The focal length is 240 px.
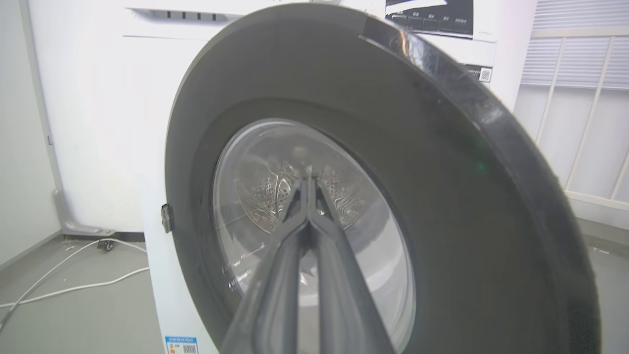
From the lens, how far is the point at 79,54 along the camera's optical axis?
81.9 cm

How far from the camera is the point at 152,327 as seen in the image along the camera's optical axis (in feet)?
2.243

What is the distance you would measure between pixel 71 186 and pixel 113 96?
434 mm

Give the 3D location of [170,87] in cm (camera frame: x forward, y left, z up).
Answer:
(37.0, 22.3, 12.8)

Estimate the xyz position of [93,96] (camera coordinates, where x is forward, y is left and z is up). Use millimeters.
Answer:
(869, 826, 277)

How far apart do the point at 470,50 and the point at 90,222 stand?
4.769 feet

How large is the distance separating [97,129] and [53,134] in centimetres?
18.0

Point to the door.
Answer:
(442, 196)

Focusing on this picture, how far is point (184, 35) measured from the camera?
357mm

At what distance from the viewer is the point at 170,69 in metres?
0.365

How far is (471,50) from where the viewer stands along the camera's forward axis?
1.329 feet

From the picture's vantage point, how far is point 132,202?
100.9 centimetres

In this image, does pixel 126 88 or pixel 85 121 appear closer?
pixel 126 88

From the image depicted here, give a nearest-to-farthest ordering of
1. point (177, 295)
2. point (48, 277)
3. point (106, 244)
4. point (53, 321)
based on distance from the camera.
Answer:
1. point (177, 295)
2. point (53, 321)
3. point (48, 277)
4. point (106, 244)

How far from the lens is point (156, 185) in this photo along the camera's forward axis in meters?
0.405

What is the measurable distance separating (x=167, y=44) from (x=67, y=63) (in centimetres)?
84.1

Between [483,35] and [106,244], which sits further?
[106,244]

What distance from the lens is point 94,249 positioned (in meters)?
1.005
